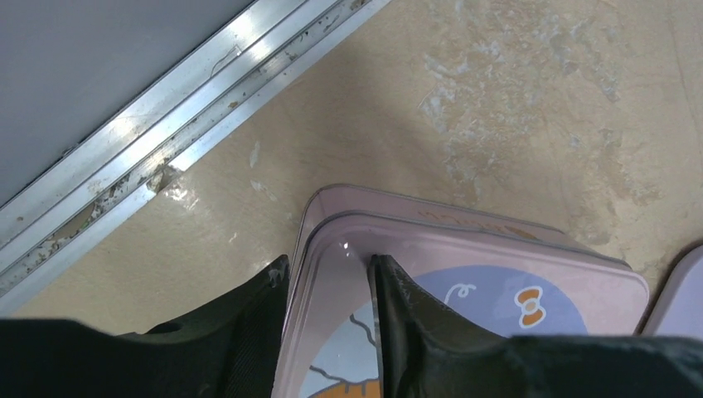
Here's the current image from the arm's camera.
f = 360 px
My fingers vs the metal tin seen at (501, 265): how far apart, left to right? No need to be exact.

Estimate: 3 inches to the right.

